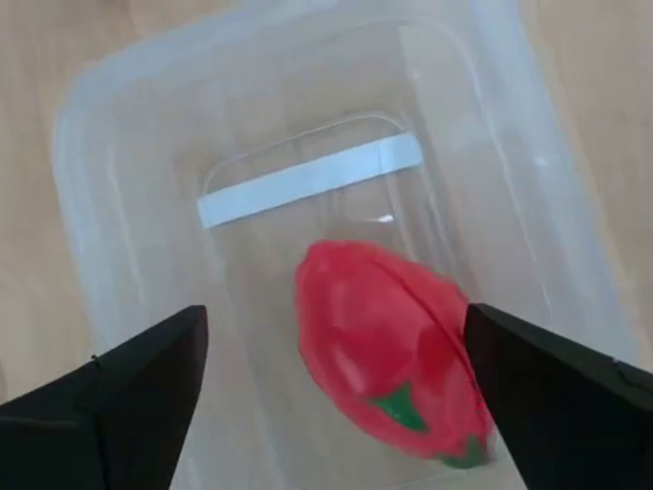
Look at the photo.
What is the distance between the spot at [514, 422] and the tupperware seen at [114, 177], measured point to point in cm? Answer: 15.3 centimetres
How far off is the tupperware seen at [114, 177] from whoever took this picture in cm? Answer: 16.4 centimetres
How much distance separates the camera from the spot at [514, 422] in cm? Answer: 8.8 centimetres
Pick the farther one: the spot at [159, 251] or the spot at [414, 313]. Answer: The spot at [159, 251]
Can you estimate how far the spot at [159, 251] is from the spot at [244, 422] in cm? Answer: 7.1 centimetres
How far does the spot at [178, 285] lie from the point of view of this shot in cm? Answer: 16.1 centimetres
